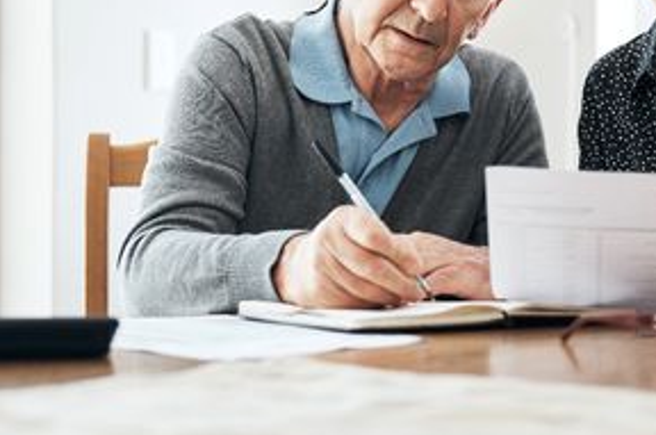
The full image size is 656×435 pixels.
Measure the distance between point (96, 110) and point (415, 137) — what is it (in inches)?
63.1

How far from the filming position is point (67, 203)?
3322mm

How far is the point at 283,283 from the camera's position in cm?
152

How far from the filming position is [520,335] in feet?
4.38

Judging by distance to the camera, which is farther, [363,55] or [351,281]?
[363,55]

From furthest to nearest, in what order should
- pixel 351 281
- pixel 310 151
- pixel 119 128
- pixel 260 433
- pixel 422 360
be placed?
pixel 119 128
pixel 310 151
pixel 351 281
pixel 422 360
pixel 260 433

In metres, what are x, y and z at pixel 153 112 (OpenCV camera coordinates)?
(-0.34, -0.20, 3.52)

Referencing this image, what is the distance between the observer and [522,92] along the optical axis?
78.5 inches

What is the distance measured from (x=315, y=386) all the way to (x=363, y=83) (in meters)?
0.99

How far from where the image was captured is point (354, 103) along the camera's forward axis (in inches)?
73.6

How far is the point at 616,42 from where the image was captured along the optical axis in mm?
3831

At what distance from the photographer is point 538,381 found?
1.01 m

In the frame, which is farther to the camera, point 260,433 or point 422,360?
point 422,360

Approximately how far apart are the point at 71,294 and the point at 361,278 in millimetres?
1974

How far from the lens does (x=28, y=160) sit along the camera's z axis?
3.33m

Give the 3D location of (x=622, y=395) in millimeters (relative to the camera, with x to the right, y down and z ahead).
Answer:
(153, 92, 928)

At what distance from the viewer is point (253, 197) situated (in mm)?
1846

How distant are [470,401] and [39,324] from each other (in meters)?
0.33

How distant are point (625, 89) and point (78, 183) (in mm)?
1577

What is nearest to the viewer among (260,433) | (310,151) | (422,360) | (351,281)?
(260,433)

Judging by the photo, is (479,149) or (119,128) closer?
(479,149)

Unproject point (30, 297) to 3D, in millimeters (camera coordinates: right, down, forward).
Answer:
(-547, 146, 3337)

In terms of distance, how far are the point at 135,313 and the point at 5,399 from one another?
827 millimetres
